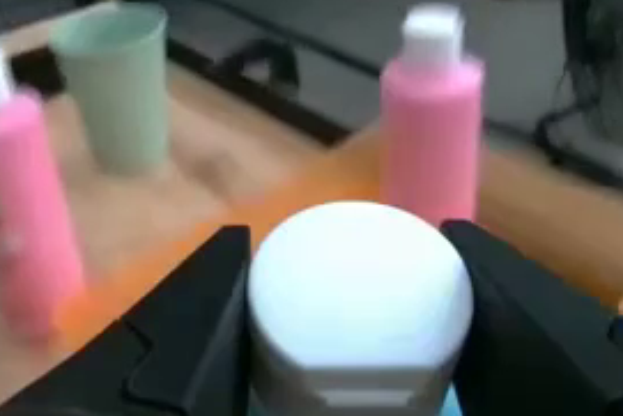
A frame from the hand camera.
1. Which way should a wrist camera swing, left or right, to re-center its view from the green cup to the pink bottle at pixel x=431, y=76?
right
2. Filling the blank in 'the green cup is to the ___ of the pink bottle at pixel x=431, y=76', which word makes it true, right or left?
left
